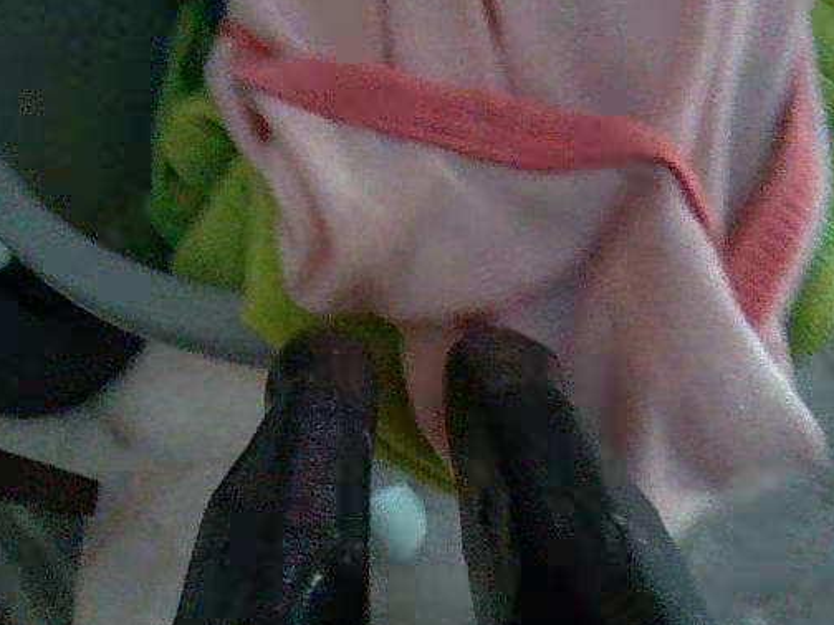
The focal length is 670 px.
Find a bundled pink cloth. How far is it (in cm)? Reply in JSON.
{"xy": [548, 136], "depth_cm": 9.4}
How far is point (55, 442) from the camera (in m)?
0.760
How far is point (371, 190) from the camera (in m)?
0.101
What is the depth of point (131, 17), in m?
0.296
